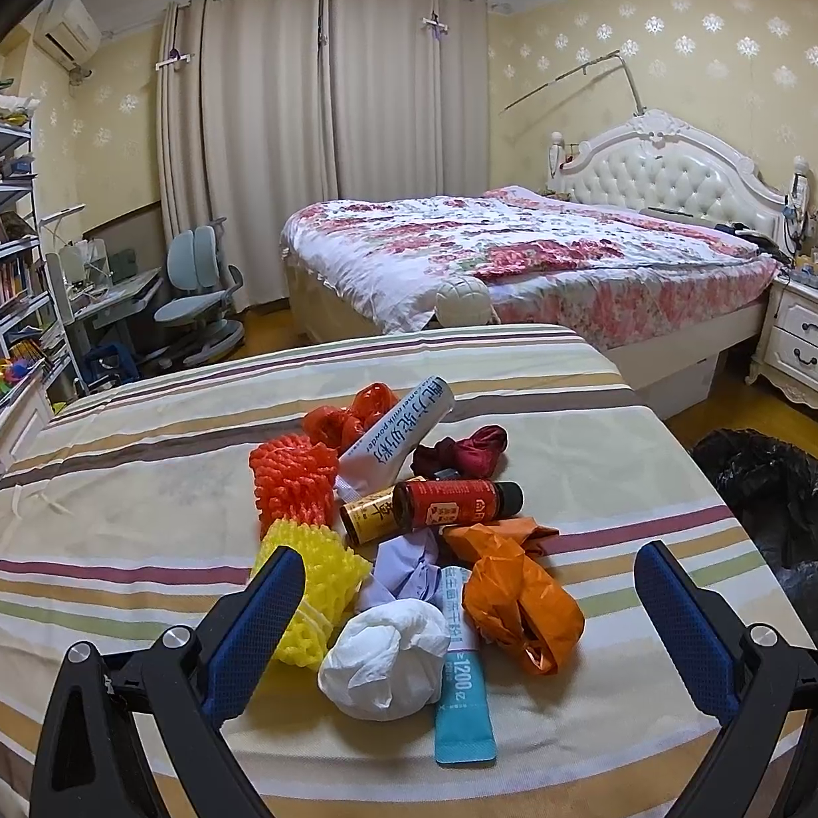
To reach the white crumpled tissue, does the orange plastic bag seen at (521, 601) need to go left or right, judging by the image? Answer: left
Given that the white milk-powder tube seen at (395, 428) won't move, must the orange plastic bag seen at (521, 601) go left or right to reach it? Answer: left
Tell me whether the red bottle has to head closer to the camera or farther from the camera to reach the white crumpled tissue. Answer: closer
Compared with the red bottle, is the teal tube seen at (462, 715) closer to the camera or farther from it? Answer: closer
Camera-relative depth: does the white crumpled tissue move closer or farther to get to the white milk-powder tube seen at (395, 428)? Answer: farther
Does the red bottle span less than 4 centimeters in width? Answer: yes
